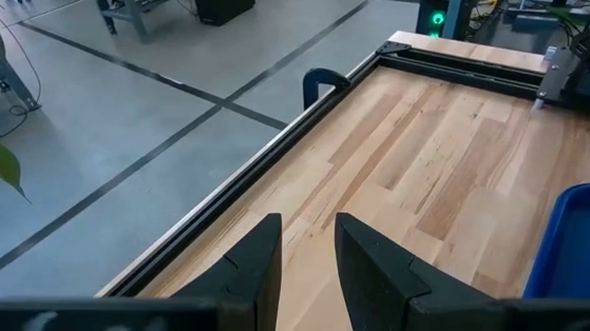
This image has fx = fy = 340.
> Measure how far pixel <54, 206> and pixel <295, 39> are from each other. In feet, please.
Around 7.5 feet.
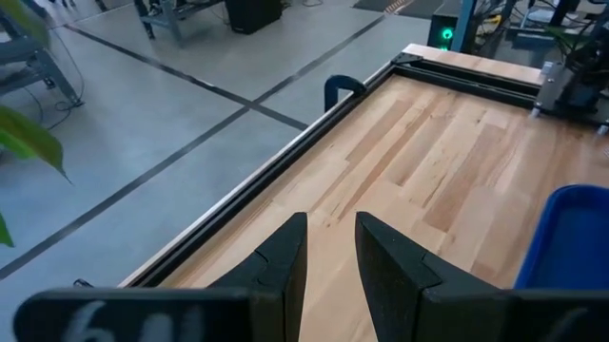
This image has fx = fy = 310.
> Measure how far pixel <309, 205> and pixel <455, 146> are from each other. In feet, please.
Around 1.0 feet.
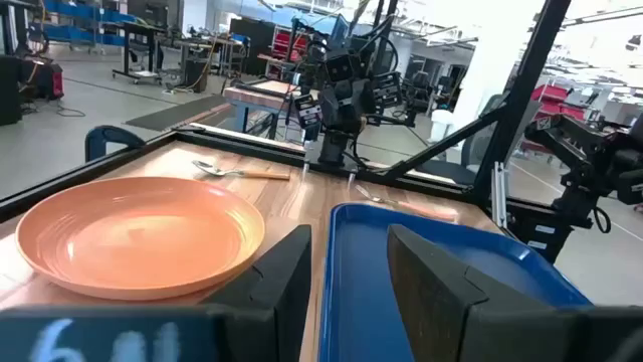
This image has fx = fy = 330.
> Measure how far pixel <428, 252> and pixel <442, 45> are from each other. In feet, please.
Around 16.8 feet.
